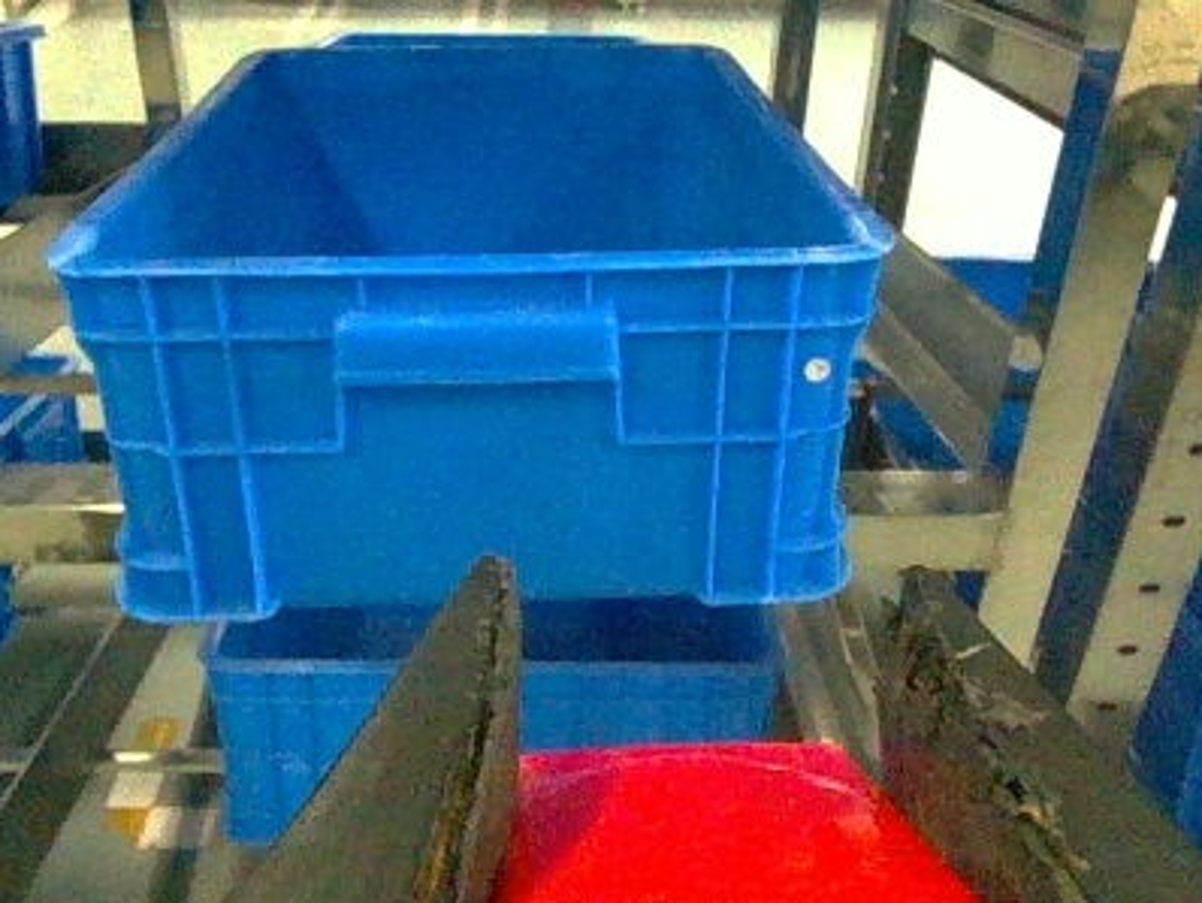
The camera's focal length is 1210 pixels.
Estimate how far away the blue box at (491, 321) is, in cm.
46.0
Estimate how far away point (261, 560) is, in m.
0.494
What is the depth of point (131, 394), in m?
0.464
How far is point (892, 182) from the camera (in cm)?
114.5
